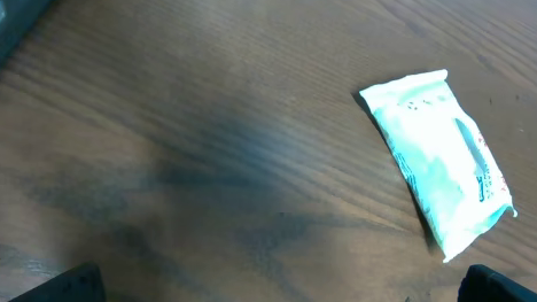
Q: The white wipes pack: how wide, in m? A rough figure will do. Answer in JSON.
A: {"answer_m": 0.06}
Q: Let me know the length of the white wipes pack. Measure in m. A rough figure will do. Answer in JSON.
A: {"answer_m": 0.12}
